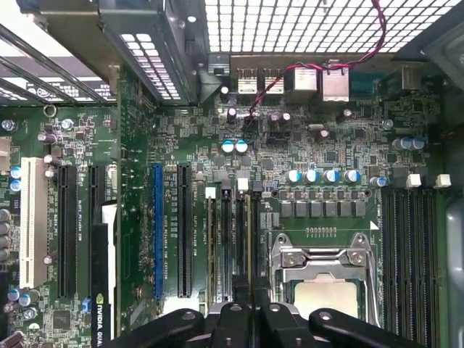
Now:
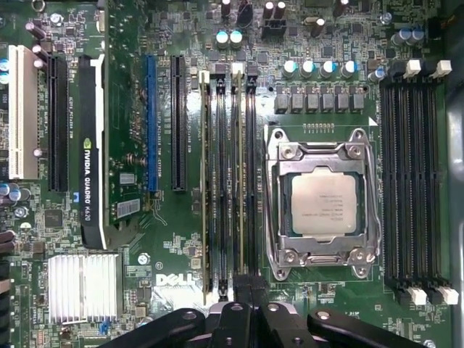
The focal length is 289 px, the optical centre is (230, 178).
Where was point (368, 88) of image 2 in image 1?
[370, 192]
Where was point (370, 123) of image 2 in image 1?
[372, 227]
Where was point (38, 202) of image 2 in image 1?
[47, 303]
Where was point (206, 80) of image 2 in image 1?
[213, 196]
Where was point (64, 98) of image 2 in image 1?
[74, 202]
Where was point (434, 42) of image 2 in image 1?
[434, 147]
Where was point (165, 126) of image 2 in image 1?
[171, 230]
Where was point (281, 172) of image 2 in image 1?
[284, 280]
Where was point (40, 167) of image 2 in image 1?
[50, 269]
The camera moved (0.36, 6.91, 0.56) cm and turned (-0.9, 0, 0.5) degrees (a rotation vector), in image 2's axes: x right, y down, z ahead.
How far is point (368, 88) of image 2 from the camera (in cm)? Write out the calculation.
Match in image 1: (370, 192)
Lens distortion: small
With the camera's turn undone = (370, 192) rotated by (0.9, 0, -0.5) degrees = (370, 186)
Disparity in y = 186 - 88 = 98 px
Pixels from centre = 186 - 178 = 8 px
Depth = (focal length * move down - pixels from centre * move ahead) / disparity = (289 * 6.91 - 8 * 0.56) / 98 = (1996.99 - 4.48) / 98 = 1992.51 / 98 = 20.3 cm
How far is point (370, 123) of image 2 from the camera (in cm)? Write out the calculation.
Match in image 1: (372, 227)
Lens distortion: small
With the camera's turn undone = (372, 227) rotated by (0.9, 0, -0.5) degrees = (372, 221)
Disparity in y = 221 - 123 = 98 px
Pixels from centre = 221 - 178 = 43 px
Depth = (focal length * move down - pixels from centre * move ahead) / disparity = (289 * 6.91 - 43 * 0.56) / 98 = (1996.99 - 24.08) / 98 = 1972.91 / 98 = 20.1 cm
